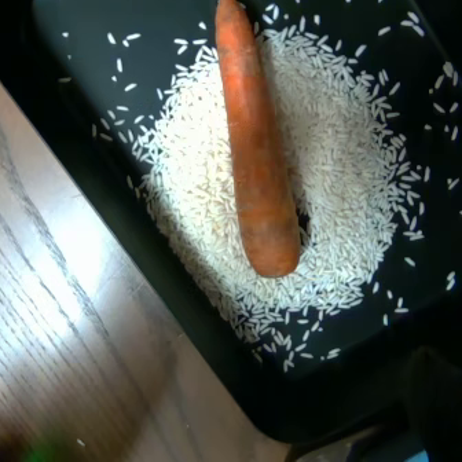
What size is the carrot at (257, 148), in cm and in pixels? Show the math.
Real span ≈ 12.7 cm
Endpoints: (236, 1), (276, 275)
Apparent span = sqrt((276 - 236)^2 + (275 - 1)^2) = 277 px
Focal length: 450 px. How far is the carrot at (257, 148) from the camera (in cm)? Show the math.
Depth = focal length * real span / apparent span = 450 * 12.7 / 277 = 20.6 cm
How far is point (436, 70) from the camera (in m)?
0.214
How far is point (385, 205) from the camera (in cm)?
22.8
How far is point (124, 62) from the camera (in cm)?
22.5
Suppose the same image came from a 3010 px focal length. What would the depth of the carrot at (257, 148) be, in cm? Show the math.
Depth = focal length * real span / apparent span = 3010 * 12.7 / 277 = 138.0 cm
